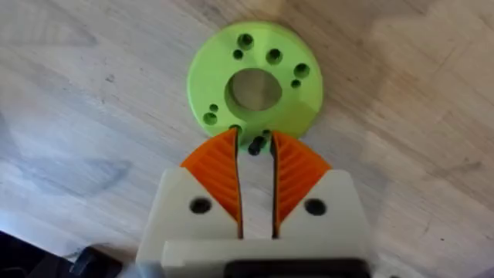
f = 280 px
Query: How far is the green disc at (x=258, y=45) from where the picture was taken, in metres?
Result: 0.168 metres
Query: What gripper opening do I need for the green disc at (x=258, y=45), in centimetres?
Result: 8.6 centimetres
